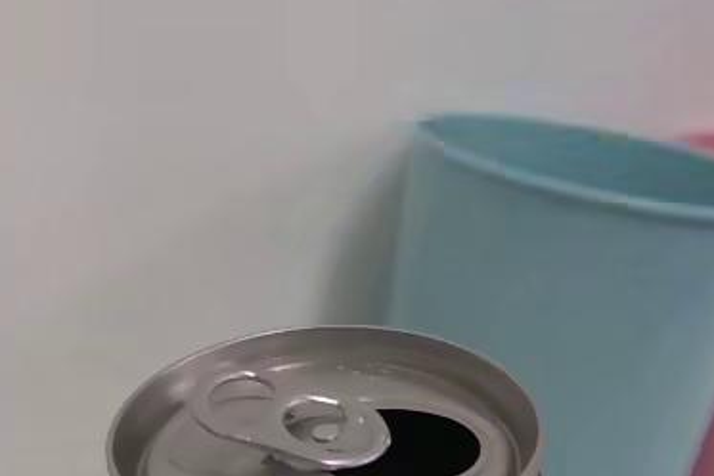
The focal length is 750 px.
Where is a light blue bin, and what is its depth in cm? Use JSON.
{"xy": [624, 301], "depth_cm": 26.7}
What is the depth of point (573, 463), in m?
0.30
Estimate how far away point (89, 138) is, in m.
0.32
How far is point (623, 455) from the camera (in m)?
0.30
